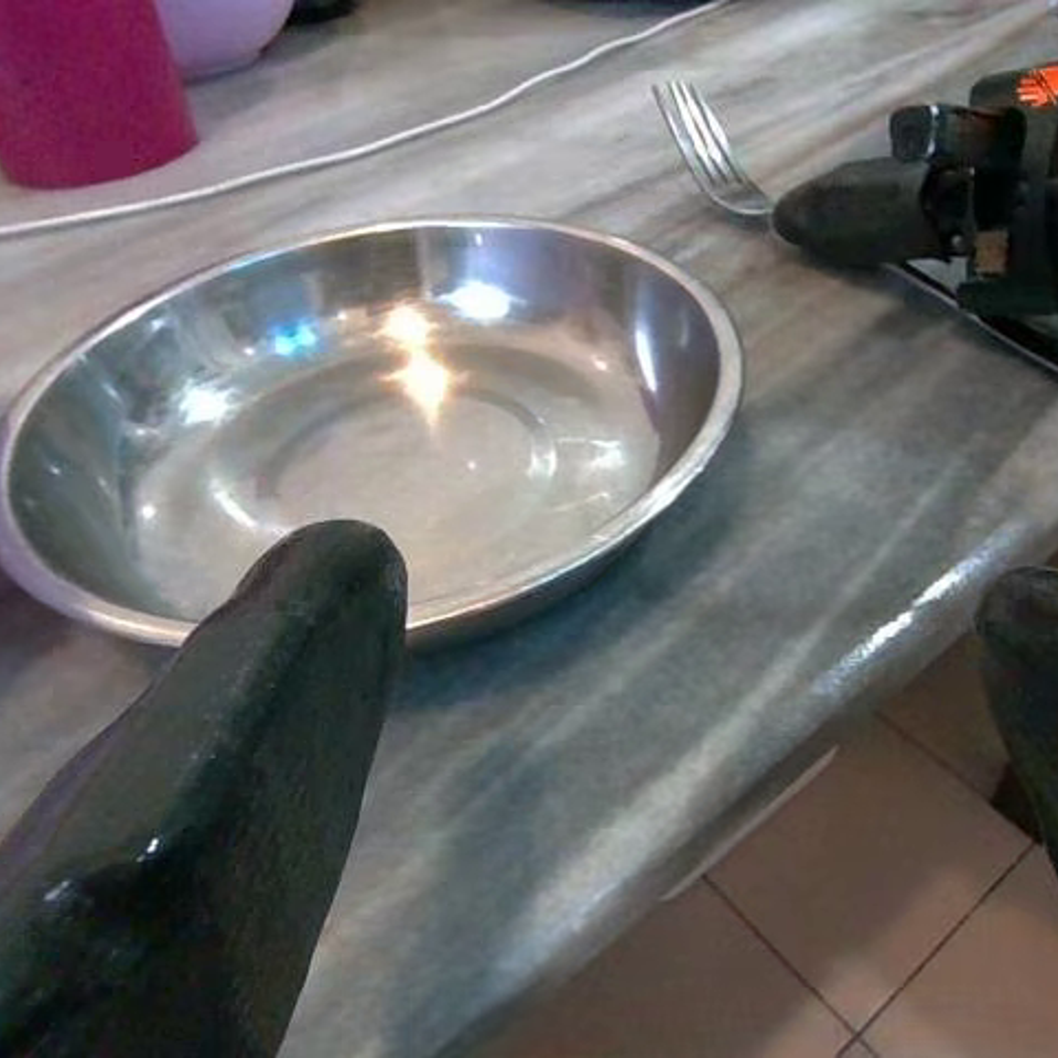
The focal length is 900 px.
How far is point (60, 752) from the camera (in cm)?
16.4
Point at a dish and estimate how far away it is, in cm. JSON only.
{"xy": [380, 417], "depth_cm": 23.3}
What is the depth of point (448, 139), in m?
0.395
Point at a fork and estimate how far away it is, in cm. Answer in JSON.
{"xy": [704, 153], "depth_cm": 35.3}
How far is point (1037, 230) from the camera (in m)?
0.215
